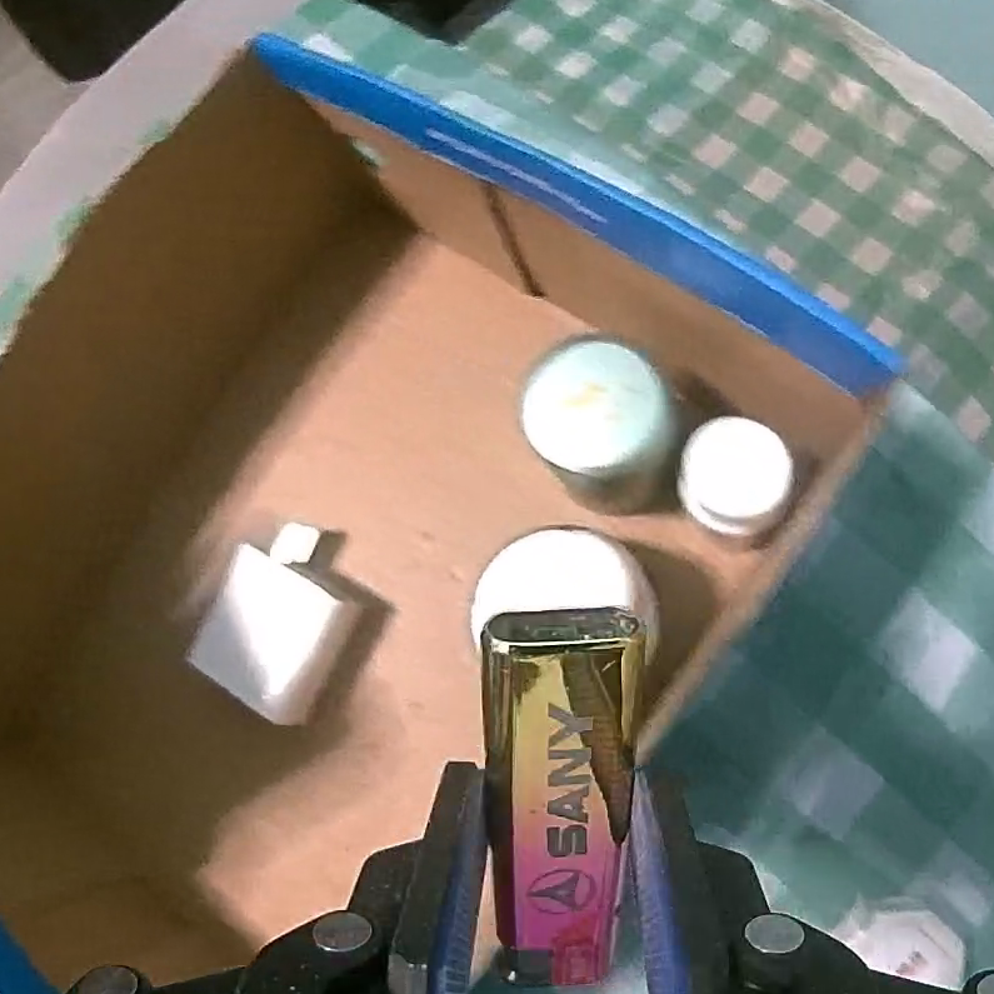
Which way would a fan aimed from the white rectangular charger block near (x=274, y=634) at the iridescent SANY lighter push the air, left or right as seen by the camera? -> right
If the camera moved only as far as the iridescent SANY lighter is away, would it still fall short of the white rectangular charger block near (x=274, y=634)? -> yes
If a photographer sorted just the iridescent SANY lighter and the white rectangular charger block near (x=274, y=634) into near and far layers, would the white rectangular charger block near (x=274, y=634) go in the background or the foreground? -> the background
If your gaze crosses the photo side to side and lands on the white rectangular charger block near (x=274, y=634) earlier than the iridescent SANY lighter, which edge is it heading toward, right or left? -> right
